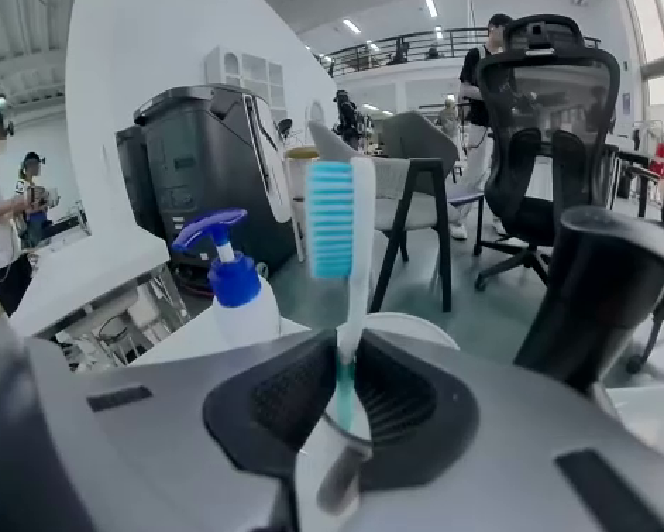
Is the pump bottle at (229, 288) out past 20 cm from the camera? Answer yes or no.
No.
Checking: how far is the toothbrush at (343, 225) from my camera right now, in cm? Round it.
~8 cm.
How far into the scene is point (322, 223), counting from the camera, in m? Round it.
~0.08 m.
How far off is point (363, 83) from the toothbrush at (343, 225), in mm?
~6198 mm.
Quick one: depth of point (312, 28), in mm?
~3340 mm.
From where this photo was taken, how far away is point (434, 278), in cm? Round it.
~106 cm.
